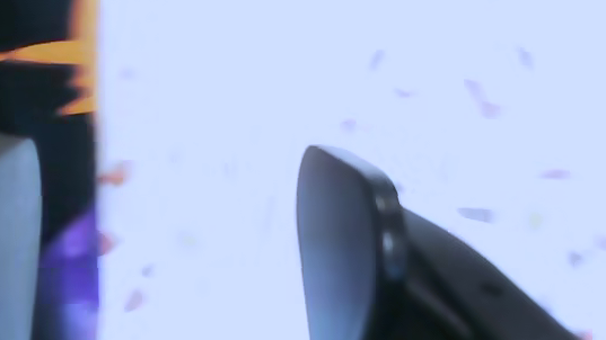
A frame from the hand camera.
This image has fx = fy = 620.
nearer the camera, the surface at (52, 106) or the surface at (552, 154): surface at (52, 106)
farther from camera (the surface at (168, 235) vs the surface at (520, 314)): surface at (168, 235)
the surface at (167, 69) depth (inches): 8.8
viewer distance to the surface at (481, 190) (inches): 9.7
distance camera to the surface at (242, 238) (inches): 8.9
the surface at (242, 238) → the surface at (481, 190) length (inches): 3.5
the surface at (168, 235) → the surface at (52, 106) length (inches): 2.4
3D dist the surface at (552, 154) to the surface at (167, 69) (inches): 5.6
